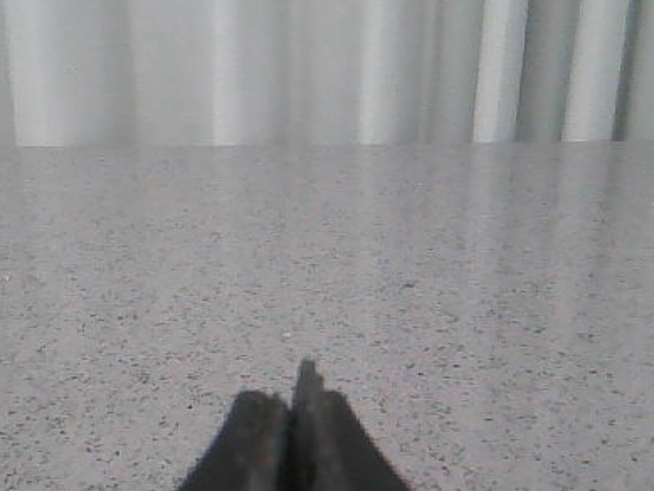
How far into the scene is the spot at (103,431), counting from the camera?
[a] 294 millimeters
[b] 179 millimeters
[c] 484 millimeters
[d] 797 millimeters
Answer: a
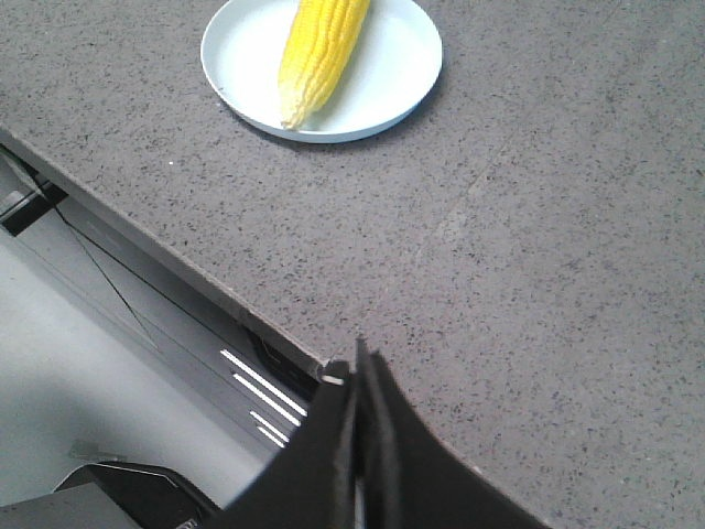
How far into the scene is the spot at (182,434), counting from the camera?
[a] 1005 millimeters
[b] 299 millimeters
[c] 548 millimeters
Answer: a
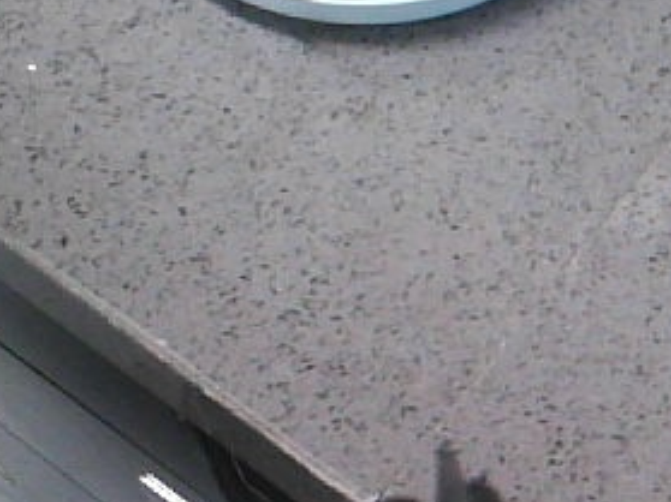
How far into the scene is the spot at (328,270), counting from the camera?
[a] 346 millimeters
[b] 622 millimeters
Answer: a
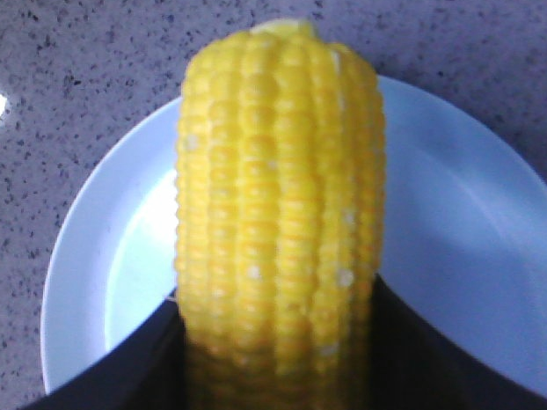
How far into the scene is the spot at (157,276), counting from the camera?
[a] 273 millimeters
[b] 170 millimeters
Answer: b
